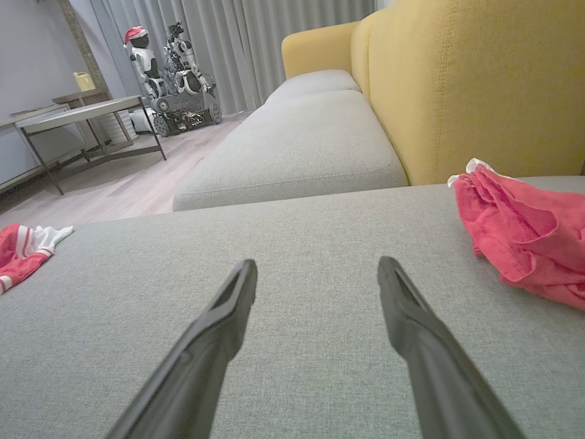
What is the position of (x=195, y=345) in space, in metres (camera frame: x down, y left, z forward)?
(0.030, 0.023, 0.071)

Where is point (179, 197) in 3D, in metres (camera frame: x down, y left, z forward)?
(-0.051, 0.268, 0.738)

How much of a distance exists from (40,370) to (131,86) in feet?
14.281

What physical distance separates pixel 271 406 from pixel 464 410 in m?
0.176

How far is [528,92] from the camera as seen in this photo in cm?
47.6

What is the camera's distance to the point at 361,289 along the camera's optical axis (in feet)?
0.880

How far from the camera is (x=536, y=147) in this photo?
51.5 centimetres

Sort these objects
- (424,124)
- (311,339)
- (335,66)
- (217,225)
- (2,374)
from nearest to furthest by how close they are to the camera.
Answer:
(311,339)
(2,374)
(217,225)
(424,124)
(335,66)

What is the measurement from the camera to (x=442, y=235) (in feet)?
1.043

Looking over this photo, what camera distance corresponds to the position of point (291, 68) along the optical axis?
279.8 centimetres

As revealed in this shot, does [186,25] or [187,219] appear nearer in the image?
[187,219]

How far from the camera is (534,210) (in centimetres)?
20.8

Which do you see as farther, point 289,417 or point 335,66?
point 335,66

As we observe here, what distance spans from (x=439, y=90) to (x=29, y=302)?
674 mm

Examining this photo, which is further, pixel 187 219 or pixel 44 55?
pixel 44 55

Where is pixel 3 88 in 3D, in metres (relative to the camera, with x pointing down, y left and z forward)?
(-1.016, 2.242, 2.447)

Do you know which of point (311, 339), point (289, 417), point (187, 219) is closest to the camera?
point (289, 417)

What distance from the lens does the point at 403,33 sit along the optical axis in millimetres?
688

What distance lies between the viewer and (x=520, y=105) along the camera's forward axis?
0.486 metres

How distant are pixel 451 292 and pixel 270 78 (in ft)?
12.559

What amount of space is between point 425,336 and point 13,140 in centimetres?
294.7

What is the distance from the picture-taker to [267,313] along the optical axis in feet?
0.872

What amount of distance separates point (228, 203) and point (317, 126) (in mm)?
377
